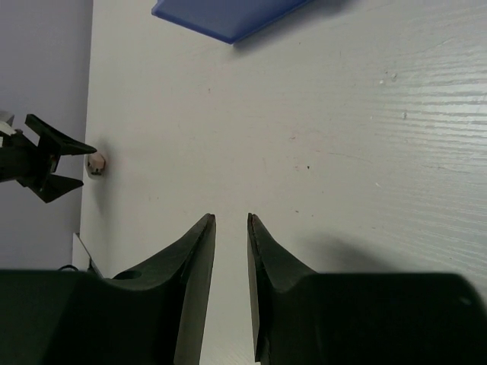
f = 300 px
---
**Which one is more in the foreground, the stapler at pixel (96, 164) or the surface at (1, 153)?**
The surface at (1, 153) is the nearer one.

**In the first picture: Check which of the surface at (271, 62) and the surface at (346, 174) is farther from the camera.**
The surface at (271, 62), it's more distant.

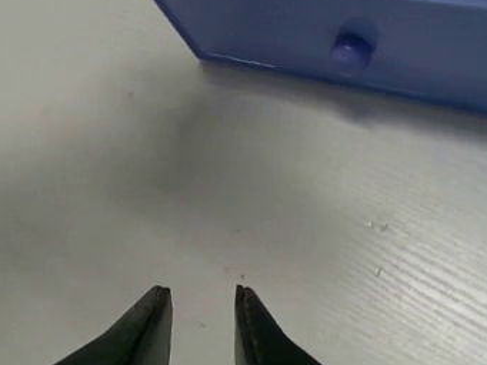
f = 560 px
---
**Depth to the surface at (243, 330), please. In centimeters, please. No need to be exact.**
11 cm.

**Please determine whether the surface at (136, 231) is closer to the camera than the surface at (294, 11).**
no

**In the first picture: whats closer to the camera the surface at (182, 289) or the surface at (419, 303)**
The surface at (419, 303) is the nearer one.

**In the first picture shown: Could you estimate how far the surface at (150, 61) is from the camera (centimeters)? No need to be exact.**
Approximately 43 cm.

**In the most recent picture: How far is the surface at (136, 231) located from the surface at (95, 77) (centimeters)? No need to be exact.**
I get 13 cm.

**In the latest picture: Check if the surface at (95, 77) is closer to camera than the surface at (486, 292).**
no

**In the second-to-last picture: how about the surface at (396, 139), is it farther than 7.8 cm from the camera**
yes

